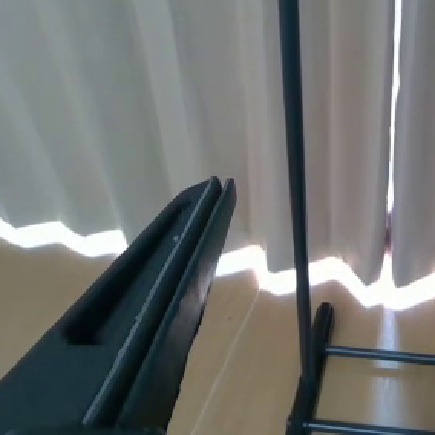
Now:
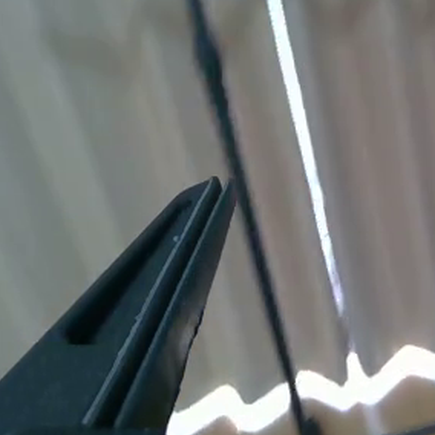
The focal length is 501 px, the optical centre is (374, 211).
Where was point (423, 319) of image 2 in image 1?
out of view
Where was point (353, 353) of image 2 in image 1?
[389, 258]
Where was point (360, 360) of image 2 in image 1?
[393, 269]
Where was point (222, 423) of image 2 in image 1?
[248, 275]
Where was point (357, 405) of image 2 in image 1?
[379, 306]
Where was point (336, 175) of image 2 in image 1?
[424, 57]
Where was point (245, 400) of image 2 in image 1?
[270, 268]
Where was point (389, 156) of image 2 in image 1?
out of view
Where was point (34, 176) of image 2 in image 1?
out of view
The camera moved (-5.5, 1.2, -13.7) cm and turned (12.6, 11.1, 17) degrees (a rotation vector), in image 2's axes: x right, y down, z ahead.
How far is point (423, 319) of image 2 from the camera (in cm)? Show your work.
Same point in image 1: out of view, so can't triangulate
Estimated depth ~ 114.5 cm
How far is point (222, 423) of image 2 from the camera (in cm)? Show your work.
Same point in image 1: (248, 275)
Lens distortion: small
Corrected for the turn = (248, 275) rotated by (-12.6, -11.1, -17) degrees = (173, 455)
Disparity in x = 173 - 222 = -49 px
Pixels from centre = 173 - 374 = -201 px
Depth = (focal length * move right - pixels from centre * move ahead) / disparity = (501 * (-5.5) - (-201) * (-13.7)) / (-49) = (-2755.5 - 2753.7) / (-49) = -5509.2 / (-49) = 112.4 cm
